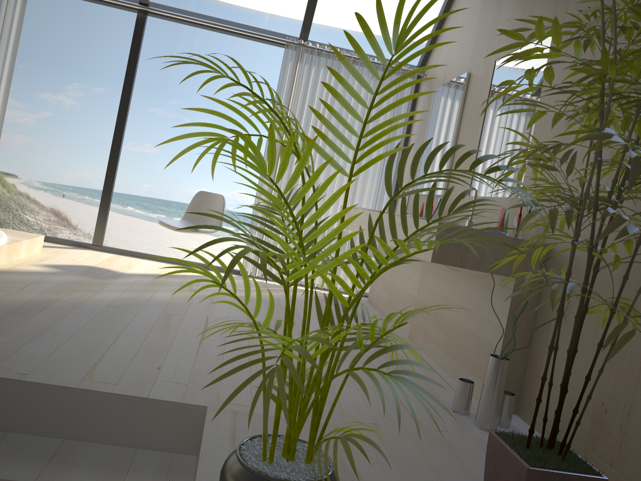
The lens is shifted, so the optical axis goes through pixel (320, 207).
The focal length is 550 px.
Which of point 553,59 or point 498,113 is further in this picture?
point 498,113

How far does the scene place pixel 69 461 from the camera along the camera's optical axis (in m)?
1.70

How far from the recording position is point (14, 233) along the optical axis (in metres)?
3.94

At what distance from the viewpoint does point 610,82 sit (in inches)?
52.0

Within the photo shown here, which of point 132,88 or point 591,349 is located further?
point 132,88

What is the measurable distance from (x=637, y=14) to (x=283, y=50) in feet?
47.1

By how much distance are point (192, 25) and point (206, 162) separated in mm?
10280

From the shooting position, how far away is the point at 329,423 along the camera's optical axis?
196 centimetres

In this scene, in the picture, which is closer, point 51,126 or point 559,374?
point 559,374

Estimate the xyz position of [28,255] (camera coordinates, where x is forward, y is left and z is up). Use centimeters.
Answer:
(387, 204, -34)

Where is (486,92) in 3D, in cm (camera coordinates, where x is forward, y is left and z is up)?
(350, -105, 73)

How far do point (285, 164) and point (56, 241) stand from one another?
13.9 feet

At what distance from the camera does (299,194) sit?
1.04 meters

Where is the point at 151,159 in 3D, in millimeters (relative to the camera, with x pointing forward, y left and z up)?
(14527, 4439, 1254)

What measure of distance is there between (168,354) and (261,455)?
4.25ft

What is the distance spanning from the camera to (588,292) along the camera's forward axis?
135cm

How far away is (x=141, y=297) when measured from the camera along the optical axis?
10.8 feet

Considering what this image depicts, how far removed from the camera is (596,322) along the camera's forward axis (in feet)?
6.80

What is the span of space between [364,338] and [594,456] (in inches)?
50.4

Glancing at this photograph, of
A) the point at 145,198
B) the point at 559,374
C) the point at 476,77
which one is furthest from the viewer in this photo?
the point at 145,198

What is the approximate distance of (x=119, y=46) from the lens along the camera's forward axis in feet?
46.1

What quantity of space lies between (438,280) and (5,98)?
145 inches

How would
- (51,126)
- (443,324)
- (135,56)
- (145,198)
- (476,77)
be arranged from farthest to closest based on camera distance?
1. (145,198)
2. (51,126)
3. (135,56)
4. (476,77)
5. (443,324)
